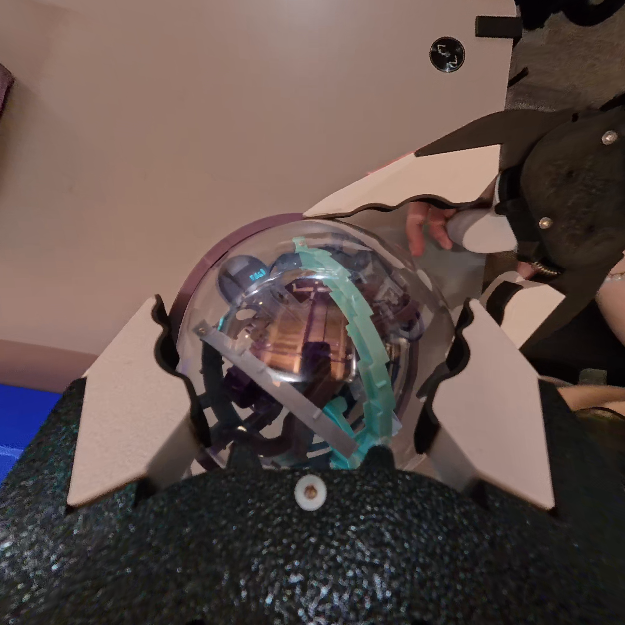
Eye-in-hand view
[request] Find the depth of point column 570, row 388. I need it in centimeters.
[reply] 32.6
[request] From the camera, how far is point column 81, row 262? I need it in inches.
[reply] 9.5
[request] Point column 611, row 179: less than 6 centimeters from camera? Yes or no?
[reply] no
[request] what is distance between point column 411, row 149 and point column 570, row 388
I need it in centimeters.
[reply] 34.6
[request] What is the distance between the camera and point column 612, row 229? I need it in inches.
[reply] 5.2
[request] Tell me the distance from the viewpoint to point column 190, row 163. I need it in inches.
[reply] 9.7
